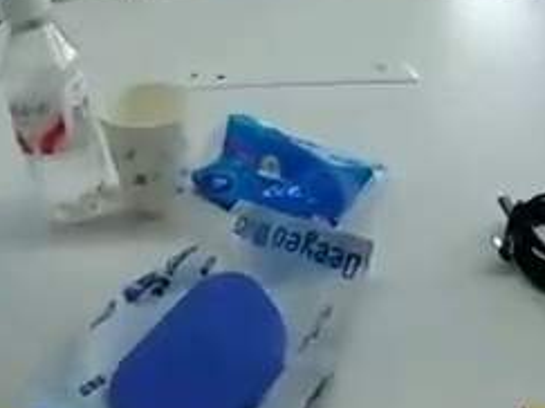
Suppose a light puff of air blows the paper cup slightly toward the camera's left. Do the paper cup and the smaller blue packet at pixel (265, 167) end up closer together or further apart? Further apart
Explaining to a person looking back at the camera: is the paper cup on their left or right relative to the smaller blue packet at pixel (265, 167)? Right
